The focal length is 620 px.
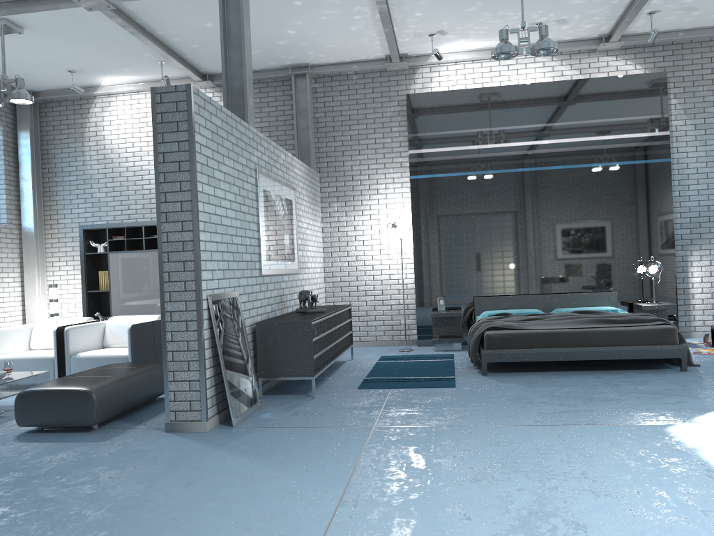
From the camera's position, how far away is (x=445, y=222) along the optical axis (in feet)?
27.8

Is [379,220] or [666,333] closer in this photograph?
[666,333]

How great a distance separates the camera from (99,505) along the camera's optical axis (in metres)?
3.08

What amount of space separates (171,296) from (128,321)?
2.76 metres

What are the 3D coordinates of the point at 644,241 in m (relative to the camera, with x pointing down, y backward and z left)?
(-0.35, -8.11, -3.77)

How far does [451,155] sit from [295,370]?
4.29 metres

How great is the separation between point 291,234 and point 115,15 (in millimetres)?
2935

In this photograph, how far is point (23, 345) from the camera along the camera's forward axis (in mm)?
6944

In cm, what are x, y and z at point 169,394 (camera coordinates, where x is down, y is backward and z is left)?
(92, -448, 136)

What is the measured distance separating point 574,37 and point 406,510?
7158 millimetres

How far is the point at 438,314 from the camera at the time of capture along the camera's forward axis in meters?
8.01

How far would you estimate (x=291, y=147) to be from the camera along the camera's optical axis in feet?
29.4

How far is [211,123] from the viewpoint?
481 cm

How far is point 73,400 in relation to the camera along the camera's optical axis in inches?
179

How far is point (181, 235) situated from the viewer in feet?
14.6

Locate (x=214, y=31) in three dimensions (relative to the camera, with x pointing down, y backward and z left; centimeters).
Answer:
(-280, -733, 169)

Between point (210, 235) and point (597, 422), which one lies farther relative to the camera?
point (210, 235)

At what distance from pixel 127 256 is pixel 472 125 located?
513cm

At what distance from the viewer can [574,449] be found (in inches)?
143

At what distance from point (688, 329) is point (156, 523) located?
7.54m

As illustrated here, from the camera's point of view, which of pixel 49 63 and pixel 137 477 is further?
pixel 49 63

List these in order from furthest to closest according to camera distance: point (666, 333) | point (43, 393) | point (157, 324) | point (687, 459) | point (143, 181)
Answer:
point (143, 181), point (157, 324), point (666, 333), point (43, 393), point (687, 459)

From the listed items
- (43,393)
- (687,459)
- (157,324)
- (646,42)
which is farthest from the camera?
(646,42)
